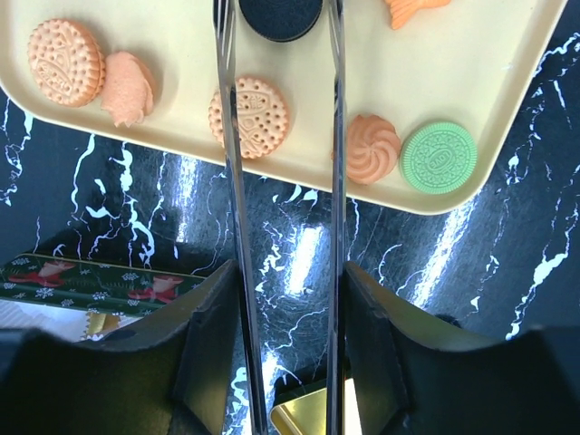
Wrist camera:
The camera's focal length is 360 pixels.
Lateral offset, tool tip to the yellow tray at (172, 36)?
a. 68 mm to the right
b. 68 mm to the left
b. 68 mm to the left
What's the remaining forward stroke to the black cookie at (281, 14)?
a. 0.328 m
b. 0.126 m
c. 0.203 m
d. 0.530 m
b. 0.126 m
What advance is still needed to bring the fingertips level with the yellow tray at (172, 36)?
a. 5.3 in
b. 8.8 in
a. 5.3 in
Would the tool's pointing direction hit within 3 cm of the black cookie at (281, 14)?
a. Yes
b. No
b. No
